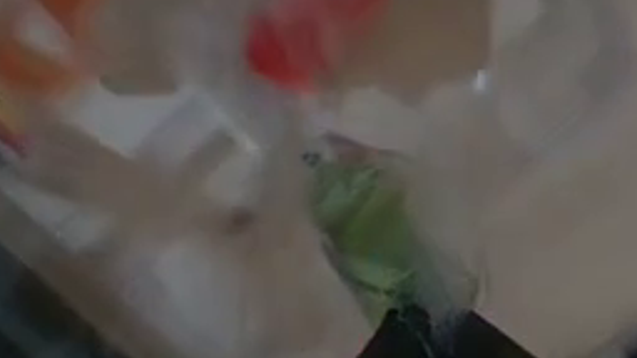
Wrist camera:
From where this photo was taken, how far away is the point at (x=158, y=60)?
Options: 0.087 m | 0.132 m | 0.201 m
0.201 m
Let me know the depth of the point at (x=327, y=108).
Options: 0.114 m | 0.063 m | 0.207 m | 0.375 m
0.207 m
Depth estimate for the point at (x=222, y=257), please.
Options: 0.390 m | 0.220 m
0.220 m
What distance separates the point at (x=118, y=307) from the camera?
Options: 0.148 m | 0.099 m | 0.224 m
0.224 m
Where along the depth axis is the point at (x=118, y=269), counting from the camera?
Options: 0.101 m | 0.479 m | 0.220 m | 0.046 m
0.220 m
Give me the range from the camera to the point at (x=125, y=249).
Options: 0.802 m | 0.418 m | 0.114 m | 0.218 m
0.218 m
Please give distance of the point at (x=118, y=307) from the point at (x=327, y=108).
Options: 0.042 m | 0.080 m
0.080 m
